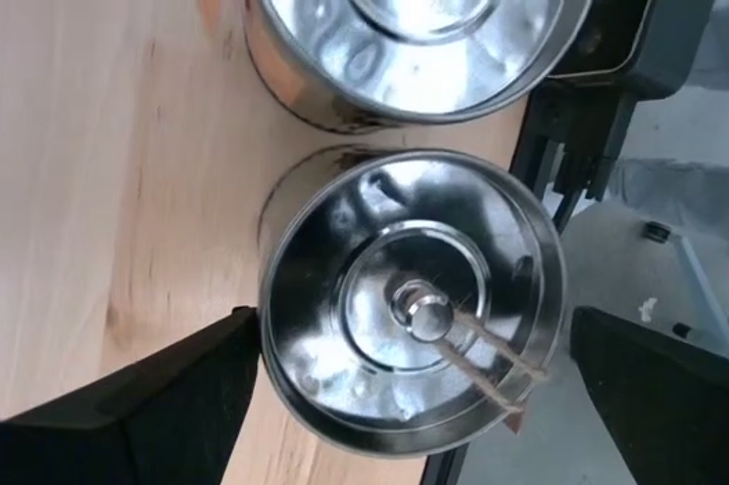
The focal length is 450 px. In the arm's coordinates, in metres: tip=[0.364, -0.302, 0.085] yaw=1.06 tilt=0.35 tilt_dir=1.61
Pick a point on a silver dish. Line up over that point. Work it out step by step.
Silver dish: pixel (405, 304)
Going straight down, the gripper lands at: (422, 330)
Error right in the image ≈ -0.006 m
Error up in the image ≈ 0.009 m
Image right, in the arm's axes = (cos(yaw), sin(yaw)) = (cos(1.06), sin(1.06)) = (0.489, 0.872)
Image up, in the arm's axes = (-sin(yaw), cos(yaw)) = (-0.872, 0.489)
Move = error right * image right + error up * image up = -0.006 * (0.489, 0.872) + 0.009 * (-0.872, 0.489) = (-0.011, -0.001) m
New position = tip + move = (0.364, -0.302) + (-0.011, -0.001) = (0.353, -0.303) m
Distance to move = sqrt((-0.011)^2 + (-0.001)^2) = 0.011 m
Lined up to begin with (within 0.02 m)? 0.011 < 0.02, so yes
